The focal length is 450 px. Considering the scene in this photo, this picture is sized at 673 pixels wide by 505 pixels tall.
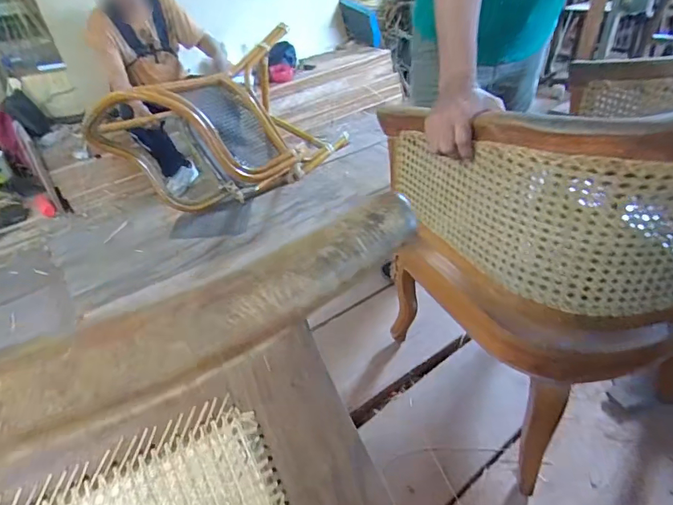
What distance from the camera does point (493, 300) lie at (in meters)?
0.782

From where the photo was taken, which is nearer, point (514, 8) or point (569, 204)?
point (569, 204)

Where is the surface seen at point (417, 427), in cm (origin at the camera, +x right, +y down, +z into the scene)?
(18.8, 40.6, 104.7)

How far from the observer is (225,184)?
1980mm

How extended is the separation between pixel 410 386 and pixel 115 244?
1317mm

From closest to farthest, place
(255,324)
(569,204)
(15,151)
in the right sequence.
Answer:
(255,324), (569,204), (15,151)

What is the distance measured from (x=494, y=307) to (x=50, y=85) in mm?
2227

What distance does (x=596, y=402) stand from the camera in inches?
42.94

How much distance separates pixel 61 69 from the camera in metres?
2.124

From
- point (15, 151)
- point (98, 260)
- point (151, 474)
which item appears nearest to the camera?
point (151, 474)

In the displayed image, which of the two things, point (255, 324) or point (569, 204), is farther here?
point (569, 204)

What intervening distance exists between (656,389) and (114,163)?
2.153 m

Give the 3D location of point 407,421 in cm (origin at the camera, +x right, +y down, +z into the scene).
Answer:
(16.7, 39.7, 105.7)

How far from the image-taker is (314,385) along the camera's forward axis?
1.690 ft

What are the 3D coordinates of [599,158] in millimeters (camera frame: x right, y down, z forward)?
(315, -113, 539)

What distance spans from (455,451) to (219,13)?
2.535 m

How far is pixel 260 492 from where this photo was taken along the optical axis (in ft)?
1.564

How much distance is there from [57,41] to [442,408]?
237.8cm

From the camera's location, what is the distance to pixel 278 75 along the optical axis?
2368 millimetres

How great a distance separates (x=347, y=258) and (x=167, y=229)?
180.0cm

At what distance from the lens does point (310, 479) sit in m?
0.493

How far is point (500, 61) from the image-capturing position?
106.9 cm

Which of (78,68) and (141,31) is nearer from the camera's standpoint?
(141,31)
